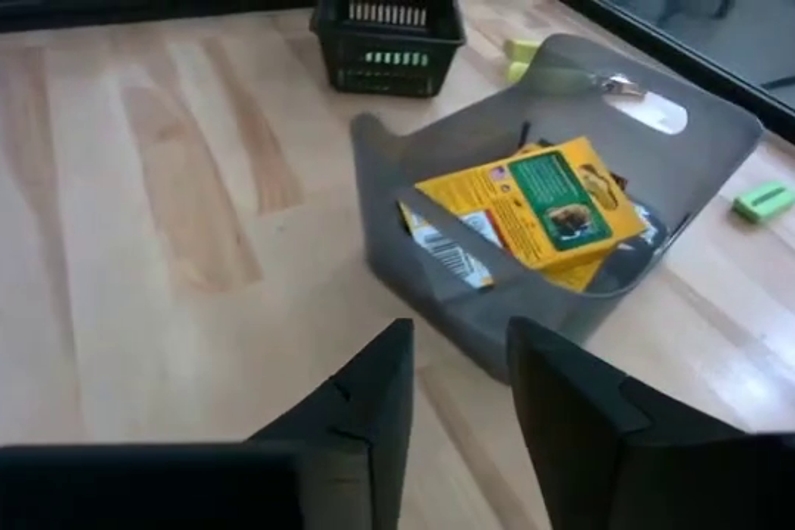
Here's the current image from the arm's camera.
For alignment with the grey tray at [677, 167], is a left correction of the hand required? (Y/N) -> N
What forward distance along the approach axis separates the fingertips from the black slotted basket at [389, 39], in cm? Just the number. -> 28.2
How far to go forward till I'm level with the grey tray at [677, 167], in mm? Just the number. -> 201
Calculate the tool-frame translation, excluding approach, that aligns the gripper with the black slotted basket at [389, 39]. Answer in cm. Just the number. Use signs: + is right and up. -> (-3.6, 8.5)
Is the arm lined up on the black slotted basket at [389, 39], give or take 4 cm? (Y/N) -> N
